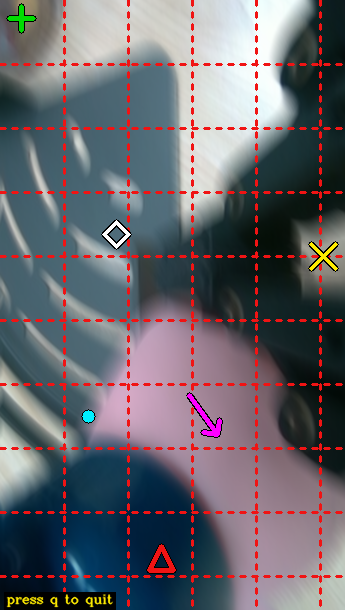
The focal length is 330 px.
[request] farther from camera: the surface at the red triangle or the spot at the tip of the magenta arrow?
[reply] spot at the tip of the magenta arrow
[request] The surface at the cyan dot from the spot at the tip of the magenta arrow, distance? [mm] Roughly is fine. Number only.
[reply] 149
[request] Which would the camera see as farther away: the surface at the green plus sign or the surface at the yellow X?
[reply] surface at the green plus sign
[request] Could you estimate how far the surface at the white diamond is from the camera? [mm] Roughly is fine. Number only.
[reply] 189
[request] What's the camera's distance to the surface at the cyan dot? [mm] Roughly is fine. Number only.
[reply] 216
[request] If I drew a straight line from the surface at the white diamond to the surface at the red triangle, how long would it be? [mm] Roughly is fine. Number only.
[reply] 157
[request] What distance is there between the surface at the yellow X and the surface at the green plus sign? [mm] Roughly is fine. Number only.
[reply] 211
